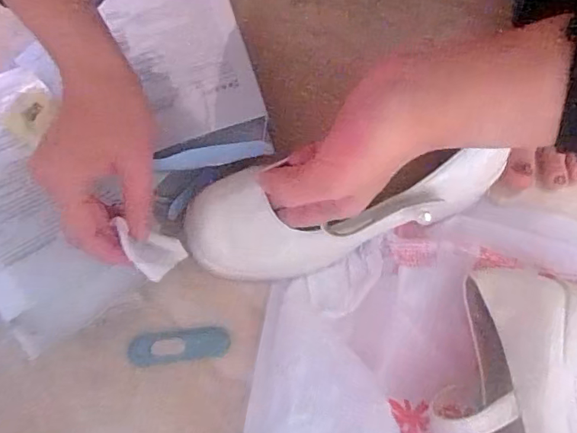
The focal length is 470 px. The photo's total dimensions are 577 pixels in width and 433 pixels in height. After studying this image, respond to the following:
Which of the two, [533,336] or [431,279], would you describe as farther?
[431,279]

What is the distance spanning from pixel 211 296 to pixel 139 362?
0.245ft

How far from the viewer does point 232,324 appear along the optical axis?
38.6 cm

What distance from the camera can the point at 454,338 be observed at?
0.348 metres

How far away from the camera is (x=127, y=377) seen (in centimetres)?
37.5

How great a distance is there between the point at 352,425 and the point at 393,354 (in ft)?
0.194

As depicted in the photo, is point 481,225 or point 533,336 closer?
point 533,336

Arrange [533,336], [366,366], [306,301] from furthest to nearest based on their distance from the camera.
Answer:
[306,301]
[366,366]
[533,336]

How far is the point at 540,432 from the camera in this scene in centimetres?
27.7

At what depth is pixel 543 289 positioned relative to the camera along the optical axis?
1.043ft

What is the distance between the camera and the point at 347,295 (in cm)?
37.2

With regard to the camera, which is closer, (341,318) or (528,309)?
(528,309)

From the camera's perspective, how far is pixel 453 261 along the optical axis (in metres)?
0.359

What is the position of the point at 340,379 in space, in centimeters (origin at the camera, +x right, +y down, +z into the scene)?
(3.6, 11.2, 32.4)

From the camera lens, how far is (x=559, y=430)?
280 millimetres

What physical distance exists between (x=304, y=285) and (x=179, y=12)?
248 millimetres

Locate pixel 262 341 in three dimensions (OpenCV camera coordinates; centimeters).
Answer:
(-2.0, 9.6, 36.2)

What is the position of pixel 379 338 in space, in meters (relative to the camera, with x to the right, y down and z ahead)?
(0.066, 0.089, 0.342)

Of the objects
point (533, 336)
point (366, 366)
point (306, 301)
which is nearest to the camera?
point (533, 336)

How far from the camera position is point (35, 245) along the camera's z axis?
1.115 feet

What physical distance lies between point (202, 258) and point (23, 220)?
0.131m

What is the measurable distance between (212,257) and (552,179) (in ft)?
0.932

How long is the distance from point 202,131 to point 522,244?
0.260 m
